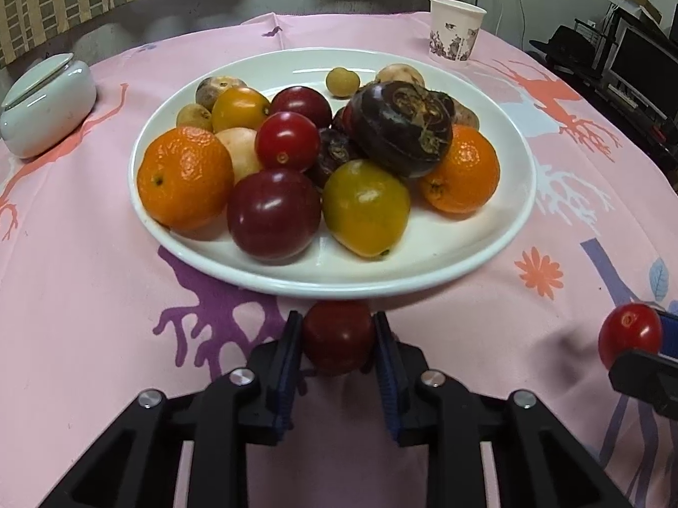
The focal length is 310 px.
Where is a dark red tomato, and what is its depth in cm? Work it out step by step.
Location: (337, 337)
Edge pixels: (302, 338), (375, 338)
Apparent size = 375 - 302 = 73 px
Real size ≈ 2.6 cm
Depth = focal length · real size / apparent size = 310 · 2.6 / 73 = 11.0 cm
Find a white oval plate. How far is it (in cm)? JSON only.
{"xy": [500, 243], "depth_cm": 11.5}
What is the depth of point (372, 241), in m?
0.129
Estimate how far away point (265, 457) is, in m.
0.096
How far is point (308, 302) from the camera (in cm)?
13.4
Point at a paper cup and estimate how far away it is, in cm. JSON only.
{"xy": [455, 28], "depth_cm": 27.8}
